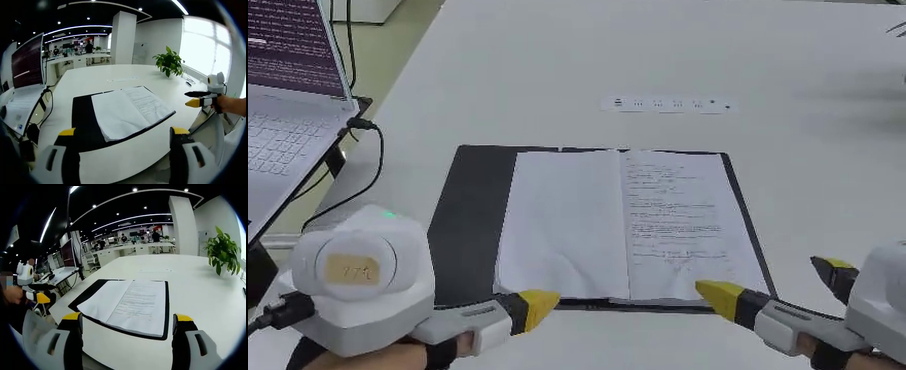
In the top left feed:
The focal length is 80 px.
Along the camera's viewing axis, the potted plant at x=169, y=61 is 78.8 cm out.
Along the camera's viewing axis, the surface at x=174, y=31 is 168.5 cm out.
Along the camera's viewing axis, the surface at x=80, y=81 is 58.4 cm out.
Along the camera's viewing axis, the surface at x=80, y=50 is 373.4 cm out.
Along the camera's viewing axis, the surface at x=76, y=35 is 454.5 cm out.
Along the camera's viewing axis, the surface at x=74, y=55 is 256.8 cm out.
